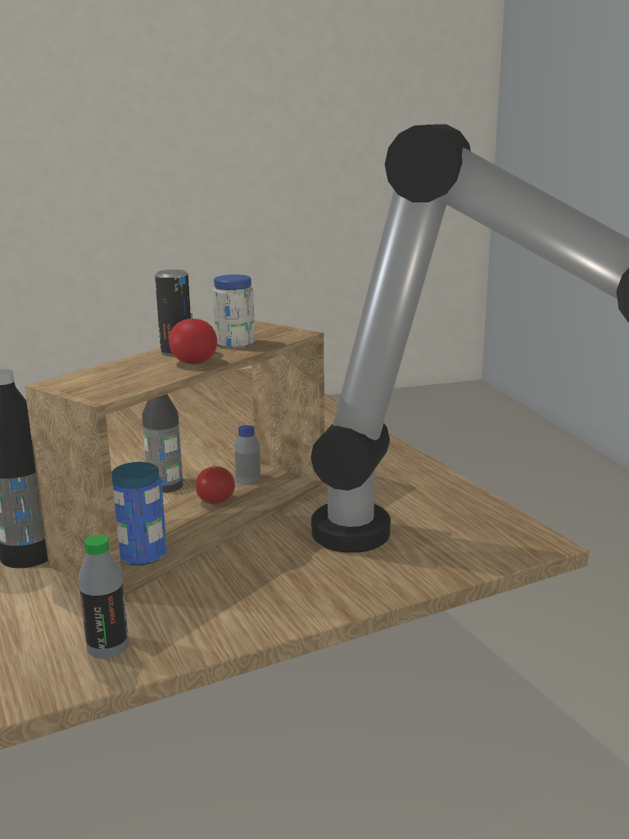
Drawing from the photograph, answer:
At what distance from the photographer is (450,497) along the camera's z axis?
155.9 centimetres

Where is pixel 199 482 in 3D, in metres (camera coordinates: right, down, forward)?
(-0.203, 0.112, 1.485)

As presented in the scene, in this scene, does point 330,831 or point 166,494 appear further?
point 330,831

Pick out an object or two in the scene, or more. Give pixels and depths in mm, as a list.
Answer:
- bottle [163,441]: 1557 mm
- can [171,303]: 1343 mm

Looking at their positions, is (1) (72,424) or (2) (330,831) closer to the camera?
(1) (72,424)

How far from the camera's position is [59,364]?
4474mm

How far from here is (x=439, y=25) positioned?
14.614ft

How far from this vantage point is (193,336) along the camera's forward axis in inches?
50.80

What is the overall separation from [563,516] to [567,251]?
2.489 m

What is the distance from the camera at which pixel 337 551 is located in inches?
53.97

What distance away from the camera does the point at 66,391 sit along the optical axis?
1207 millimetres

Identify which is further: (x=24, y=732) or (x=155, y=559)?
(x=155, y=559)

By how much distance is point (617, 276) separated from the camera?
1.135 m

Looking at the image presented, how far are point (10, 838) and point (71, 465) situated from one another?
1.210 meters

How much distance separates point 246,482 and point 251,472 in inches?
0.92

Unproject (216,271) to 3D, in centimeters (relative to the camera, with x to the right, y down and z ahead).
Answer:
(-52.9, -79.9, 454.8)

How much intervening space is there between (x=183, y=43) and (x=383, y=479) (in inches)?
128.76

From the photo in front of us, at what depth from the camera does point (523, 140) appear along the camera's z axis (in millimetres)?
4471
